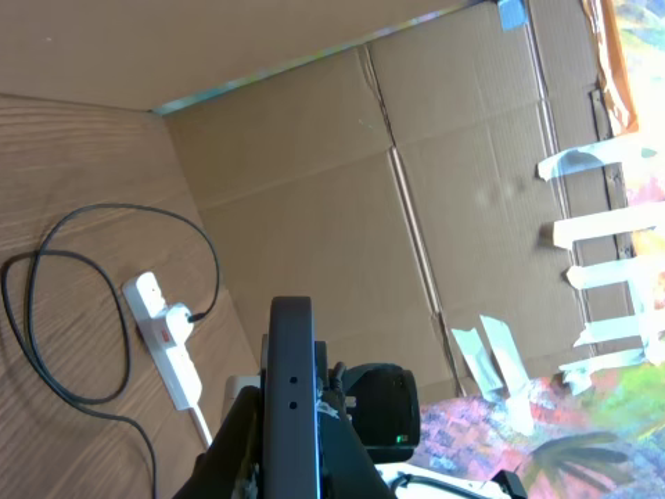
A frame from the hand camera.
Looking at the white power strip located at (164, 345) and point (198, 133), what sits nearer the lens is the white power strip located at (164, 345).
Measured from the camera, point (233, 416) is 7.6 centimeters away.
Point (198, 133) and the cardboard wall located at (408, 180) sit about 45.2 centimeters from each other.
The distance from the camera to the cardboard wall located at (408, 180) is 95.7 centimeters.
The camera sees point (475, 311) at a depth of 103.3 centimeters.
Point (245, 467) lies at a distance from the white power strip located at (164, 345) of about 58.9 centimeters.
